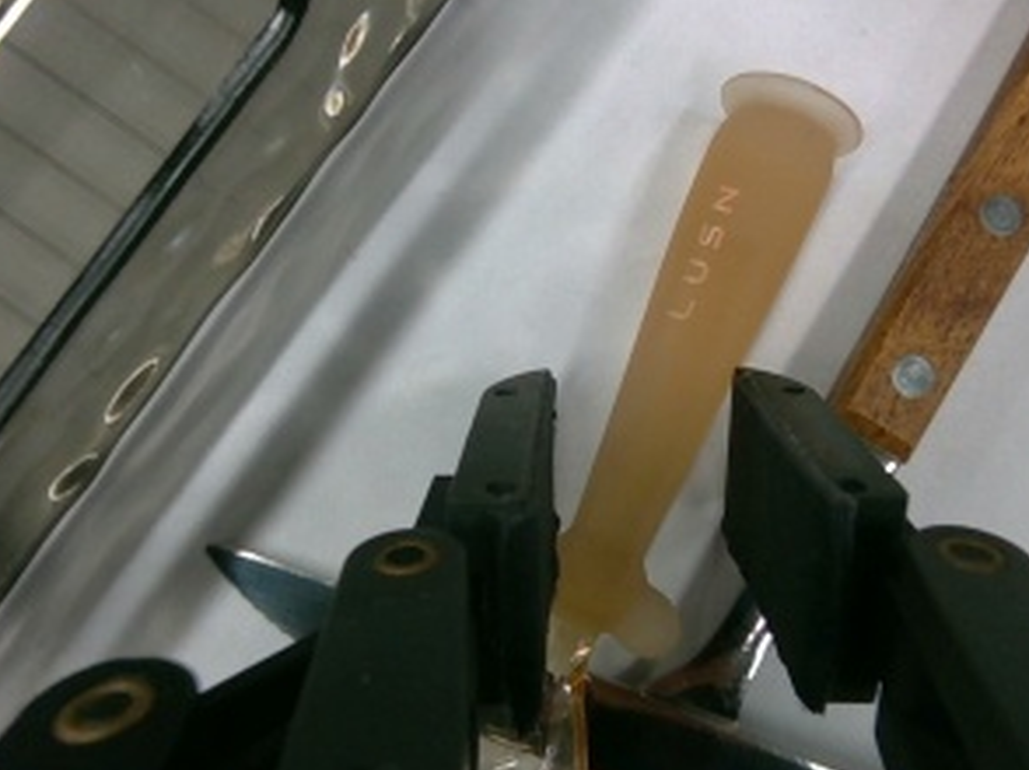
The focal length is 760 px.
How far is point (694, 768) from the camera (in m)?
0.108
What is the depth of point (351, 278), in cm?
11.4
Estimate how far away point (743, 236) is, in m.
0.097
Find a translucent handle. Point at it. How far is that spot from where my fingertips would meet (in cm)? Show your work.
Where the fingertips would meet: at (648, 432), depth ≈ 11.4 cm
Translucent handle: at (789, 131), depth ≈ 11.3 cm
Ahead = object depth − fingertip depth = 11.3 − 11.4 = -0.1 cm
Right of the fingertips ≈ 2.1 cm
Down from the fingertips ≈ -4.5 cm
Total distance = √(ahead² + right² + down²) = √((-0.1)² + 2.1² + (-4.5)²) = 5.0 cm
